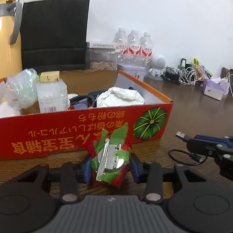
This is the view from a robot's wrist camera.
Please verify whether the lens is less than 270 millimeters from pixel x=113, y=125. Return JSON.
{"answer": true}

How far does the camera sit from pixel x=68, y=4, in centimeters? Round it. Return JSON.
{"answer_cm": 37}

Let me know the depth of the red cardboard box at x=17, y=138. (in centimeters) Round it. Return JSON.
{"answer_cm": 14}

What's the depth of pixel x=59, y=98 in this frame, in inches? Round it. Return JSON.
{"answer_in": 7}

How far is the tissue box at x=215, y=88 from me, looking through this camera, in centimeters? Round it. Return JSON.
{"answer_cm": 55}

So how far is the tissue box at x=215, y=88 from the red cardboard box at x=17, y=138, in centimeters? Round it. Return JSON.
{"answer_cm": 74}

